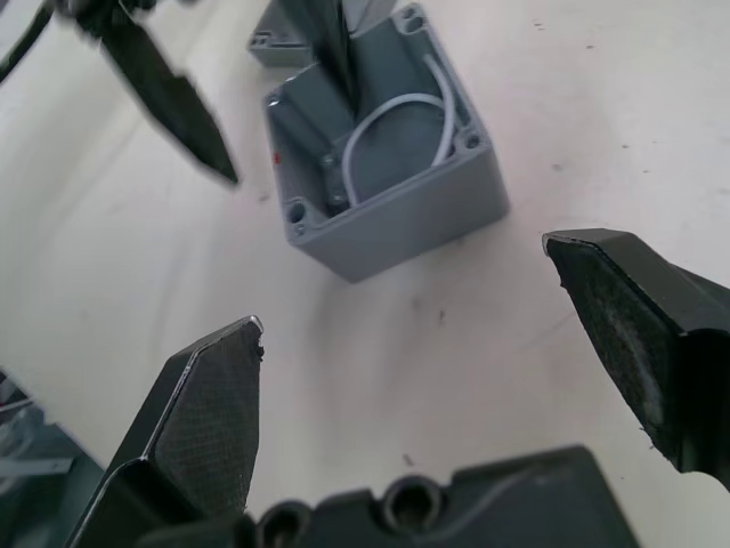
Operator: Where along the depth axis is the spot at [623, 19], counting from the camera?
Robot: 19.2 cm
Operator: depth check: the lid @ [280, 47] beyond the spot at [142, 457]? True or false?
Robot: true
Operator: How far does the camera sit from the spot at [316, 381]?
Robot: 16.7 cm
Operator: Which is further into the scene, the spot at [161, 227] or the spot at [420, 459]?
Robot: the spot at [161, 227]
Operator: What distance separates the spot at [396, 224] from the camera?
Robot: 15.3 cm
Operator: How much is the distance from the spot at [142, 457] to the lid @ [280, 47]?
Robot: 22.9 cm
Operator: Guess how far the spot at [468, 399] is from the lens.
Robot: 14.9 cm
